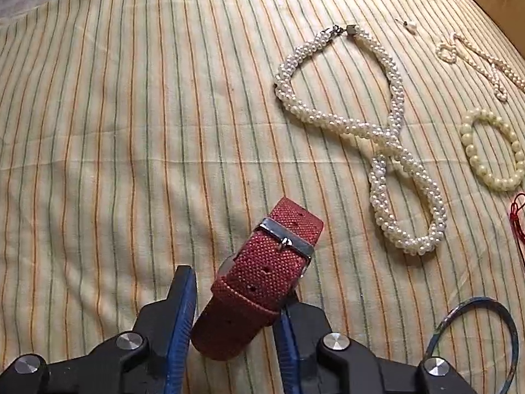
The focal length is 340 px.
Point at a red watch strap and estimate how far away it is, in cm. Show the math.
Location: (250, 294)
Edge pixels: (231, 267), (284, 299)
Size in pixels = √((284 - 231)² + (299 - 267)²) = 62 px
Actual size ≈ 1.8 cm
Depth = focal length · actual size / size in pixels = 340 · 1.8 / 62 = 9.9 cm
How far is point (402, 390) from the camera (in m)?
0.06
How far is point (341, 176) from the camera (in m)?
0.17
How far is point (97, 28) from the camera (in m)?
0.21
